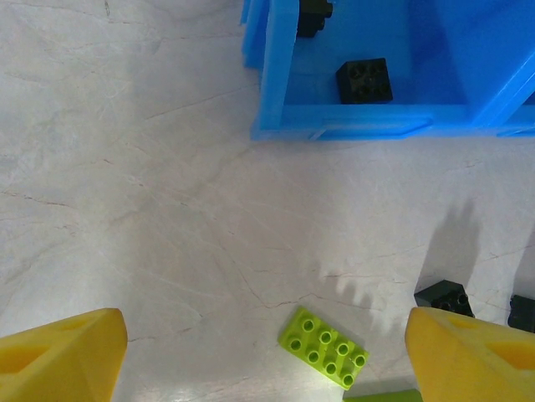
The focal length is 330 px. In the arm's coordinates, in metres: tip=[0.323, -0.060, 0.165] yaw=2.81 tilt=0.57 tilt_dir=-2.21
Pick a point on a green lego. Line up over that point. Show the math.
Green lego: at (311, 339)
Where the gripper would land: (224, 268)
Gap right in the picture ≈ 0.061 m
Gap up in the picture ≈ -0.052 m
Picture right, in the arm's axes = (cos(yaw), sin(yaw)) = (cos(2.81), sin(2.81)) = (-0.946, 0.326)
Picture up, in the arm's axes = (-sin(yaw), cos(yaw)) = (-0.326, -0.946)
Move = gap right * picture right + gap up * picture up = 0.061 * (-0.946, 0.326) + (-0.052) * (-0.326, -0.946) = (-0.041, 0.069) m
New position = tip + move = (0.323, -0.060) + (-0.041, 0.069) = (0.282, 0.009) m
Distance to move = sqrt((-0.041)^2 + 0.069^2) = 0.080 m
Lined up already (within 0.02 m)? 0.080 >= 0.02, so no
